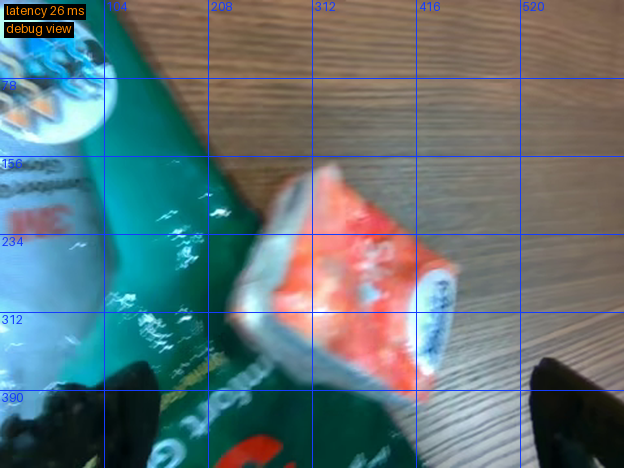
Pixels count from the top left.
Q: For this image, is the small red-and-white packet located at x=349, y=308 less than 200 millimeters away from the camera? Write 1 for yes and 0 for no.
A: 1
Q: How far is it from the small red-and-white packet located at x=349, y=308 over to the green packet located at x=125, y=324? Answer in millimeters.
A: 63 millimeters.
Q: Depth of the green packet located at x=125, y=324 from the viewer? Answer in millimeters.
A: 123 millimeters.
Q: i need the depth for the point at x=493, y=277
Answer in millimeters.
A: 194 millimeters.
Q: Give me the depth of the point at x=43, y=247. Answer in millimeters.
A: 113 millimeters.
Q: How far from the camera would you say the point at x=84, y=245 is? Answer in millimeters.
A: 117 millimeters.
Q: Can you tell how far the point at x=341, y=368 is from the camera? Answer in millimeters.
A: 127 millimeters.
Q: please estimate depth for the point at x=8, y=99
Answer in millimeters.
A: 107 millimeters.
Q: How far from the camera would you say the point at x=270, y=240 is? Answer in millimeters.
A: 122 millimeters.
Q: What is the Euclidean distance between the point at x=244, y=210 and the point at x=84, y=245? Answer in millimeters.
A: 45 millimeters.
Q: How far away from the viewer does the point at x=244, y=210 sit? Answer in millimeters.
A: 138 millimeters.
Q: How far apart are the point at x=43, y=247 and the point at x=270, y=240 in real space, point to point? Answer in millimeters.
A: 57 millimeters.
